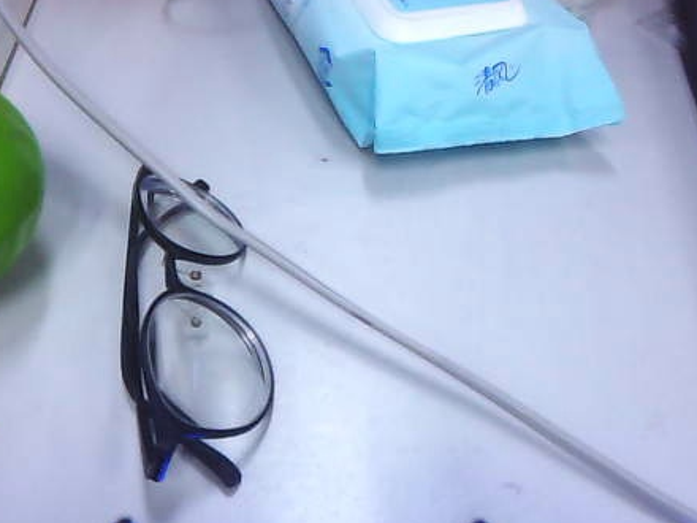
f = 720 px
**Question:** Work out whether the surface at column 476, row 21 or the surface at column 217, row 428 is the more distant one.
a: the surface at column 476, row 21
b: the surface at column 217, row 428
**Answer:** a: the surface at column 476, row 21

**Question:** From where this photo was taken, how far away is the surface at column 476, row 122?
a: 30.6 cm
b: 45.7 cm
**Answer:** a: 30.6 cm

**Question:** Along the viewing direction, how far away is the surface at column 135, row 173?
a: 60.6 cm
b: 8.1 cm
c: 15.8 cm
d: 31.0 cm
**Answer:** d: 31.0 cm

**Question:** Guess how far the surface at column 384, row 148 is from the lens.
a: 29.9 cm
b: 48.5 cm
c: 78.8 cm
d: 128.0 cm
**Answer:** a: 29.9 cm

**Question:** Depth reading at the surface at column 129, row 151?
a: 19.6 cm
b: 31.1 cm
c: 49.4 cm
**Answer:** b: 31.1 cm

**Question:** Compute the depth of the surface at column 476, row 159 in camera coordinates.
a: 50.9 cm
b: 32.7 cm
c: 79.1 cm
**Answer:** b: 32.7 cm

